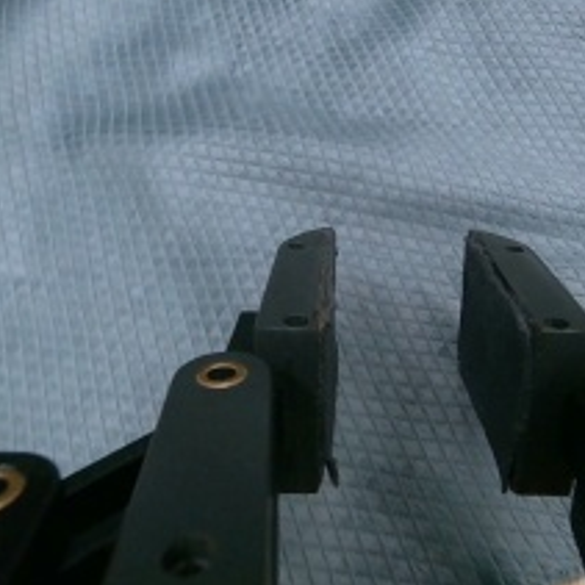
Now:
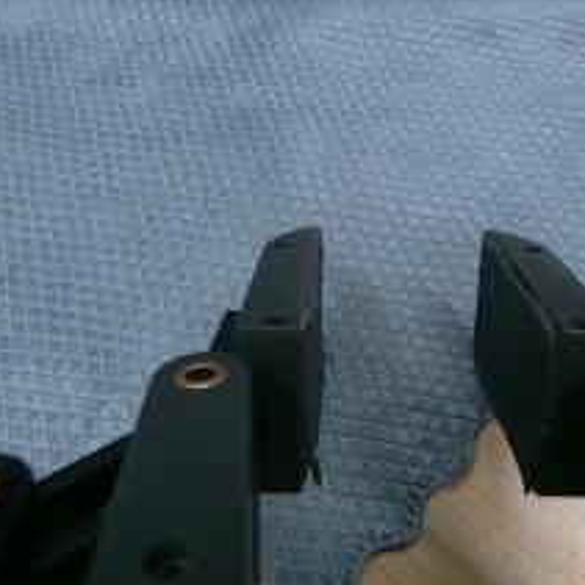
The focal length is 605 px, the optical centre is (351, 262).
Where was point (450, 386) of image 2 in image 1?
out of view
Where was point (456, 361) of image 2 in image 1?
out of view
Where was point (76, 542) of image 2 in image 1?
on the gripper
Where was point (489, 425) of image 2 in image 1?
out of view
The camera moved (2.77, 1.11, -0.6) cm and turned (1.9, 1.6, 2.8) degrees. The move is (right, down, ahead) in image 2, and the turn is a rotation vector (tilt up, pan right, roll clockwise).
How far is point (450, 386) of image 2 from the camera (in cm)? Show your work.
Same point in image 1: out of view, so can't triangulate
Depth: about 10.6 cm
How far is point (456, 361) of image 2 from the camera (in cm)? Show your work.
Same point in image 1: out of view, so can't triangulate
Depth: about 11.1 cm
